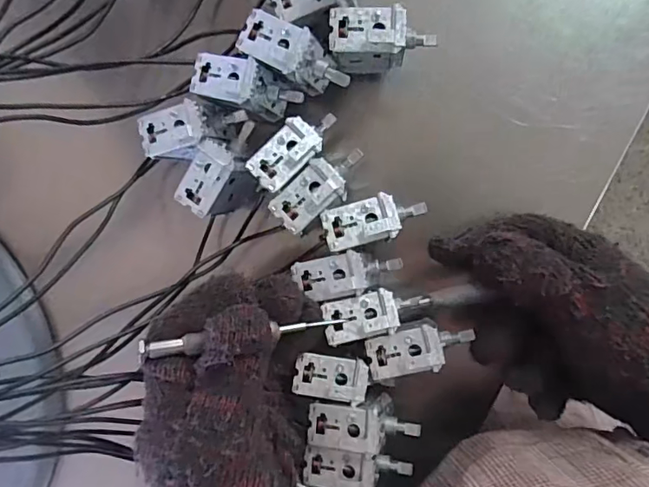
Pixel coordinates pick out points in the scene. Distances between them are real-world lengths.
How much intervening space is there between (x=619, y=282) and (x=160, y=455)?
0.220m

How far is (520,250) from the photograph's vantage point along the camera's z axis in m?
0.247

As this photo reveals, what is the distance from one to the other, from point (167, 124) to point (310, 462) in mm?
195

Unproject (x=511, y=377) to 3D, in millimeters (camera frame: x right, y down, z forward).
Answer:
(98, 70, 265)

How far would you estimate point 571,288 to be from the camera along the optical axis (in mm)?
233

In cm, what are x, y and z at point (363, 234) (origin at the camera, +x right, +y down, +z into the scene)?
(2.0, -0.5, 25.5)

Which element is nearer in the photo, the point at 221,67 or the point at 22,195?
the point at 221,67

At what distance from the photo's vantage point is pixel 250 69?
0.250 metres

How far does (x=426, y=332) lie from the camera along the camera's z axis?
25.9cm

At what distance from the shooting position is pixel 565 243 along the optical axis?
0.826 feet

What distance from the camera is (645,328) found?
225 millimetres

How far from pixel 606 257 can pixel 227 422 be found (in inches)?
7.63

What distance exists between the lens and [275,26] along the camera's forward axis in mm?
246

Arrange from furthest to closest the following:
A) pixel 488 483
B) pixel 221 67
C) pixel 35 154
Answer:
1. pixel 35 154
2. pixel 221 67
3. pixel 488 483

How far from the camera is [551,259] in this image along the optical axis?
0.800 ft

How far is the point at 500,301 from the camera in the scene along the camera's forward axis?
0.254 meters

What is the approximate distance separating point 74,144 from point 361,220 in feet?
1.706

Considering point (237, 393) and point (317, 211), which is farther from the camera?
point (317, 211)

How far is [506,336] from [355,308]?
7.9 centimetres

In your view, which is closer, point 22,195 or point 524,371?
point 524,371

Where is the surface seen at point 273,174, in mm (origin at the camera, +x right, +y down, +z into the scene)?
(-26, -36, 261)

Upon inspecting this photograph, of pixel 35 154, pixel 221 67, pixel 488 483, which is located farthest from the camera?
pixel 35 154

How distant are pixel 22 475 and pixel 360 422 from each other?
0.250 metres
